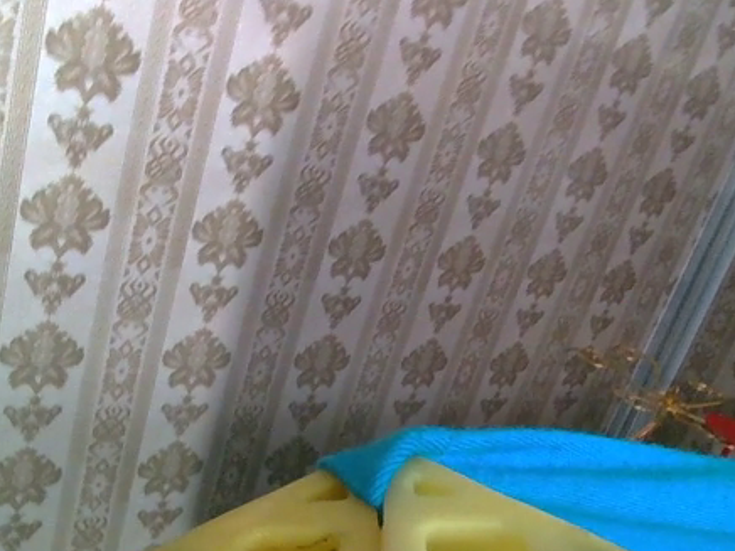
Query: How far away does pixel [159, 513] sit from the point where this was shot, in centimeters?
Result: 72.0cm
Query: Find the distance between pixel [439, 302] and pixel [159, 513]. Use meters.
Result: 0.388m
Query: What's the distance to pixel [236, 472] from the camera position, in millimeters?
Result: 746mm
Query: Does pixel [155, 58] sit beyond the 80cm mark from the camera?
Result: Nope
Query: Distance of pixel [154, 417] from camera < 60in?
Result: Yep
